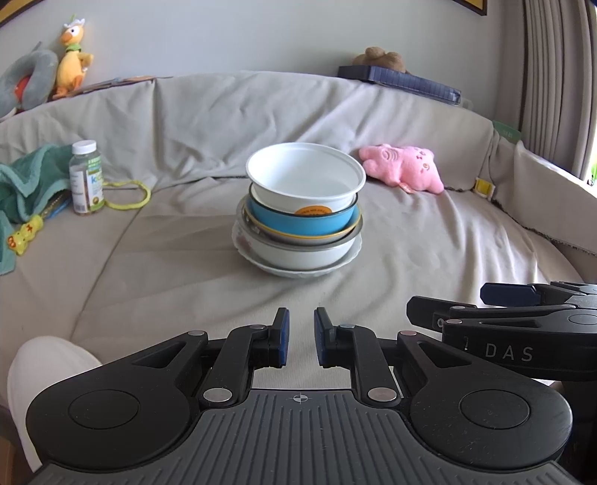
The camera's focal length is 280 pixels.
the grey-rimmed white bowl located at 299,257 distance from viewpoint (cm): 33.3
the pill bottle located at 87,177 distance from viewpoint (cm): 45.4
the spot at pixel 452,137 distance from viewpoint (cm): 77.5
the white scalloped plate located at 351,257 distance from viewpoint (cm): 36.3
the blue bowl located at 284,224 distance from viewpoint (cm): 31.6
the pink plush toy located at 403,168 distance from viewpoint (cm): 69.3
